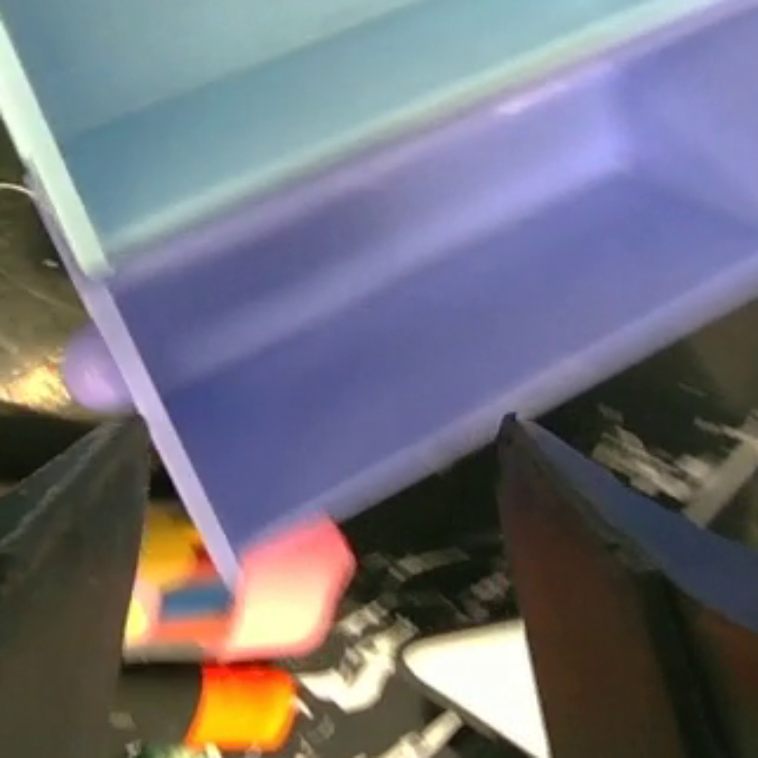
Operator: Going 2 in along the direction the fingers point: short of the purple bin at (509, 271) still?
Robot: yes
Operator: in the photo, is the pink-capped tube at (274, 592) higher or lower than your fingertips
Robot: lower
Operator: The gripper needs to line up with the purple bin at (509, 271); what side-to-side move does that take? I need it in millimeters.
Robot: 52 mm right
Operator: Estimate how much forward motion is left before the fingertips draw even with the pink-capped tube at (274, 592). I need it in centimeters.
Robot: 2.2 cm
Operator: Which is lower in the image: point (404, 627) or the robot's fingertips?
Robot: point (404, 627)
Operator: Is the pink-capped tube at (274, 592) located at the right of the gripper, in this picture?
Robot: no
